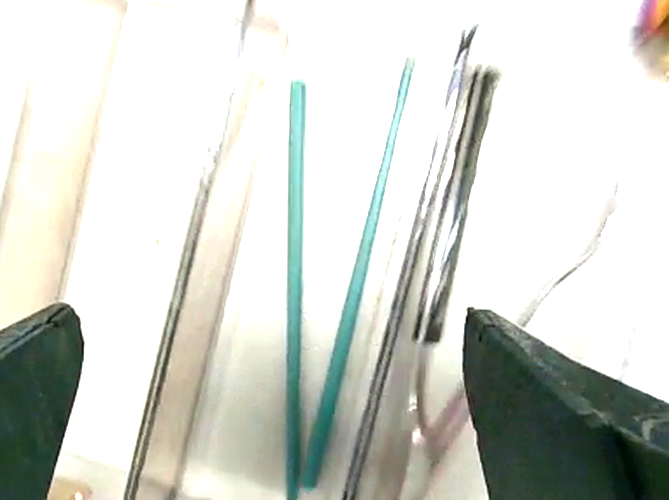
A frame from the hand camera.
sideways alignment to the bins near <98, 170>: left by 8.7cm
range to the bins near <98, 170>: 32.4cm
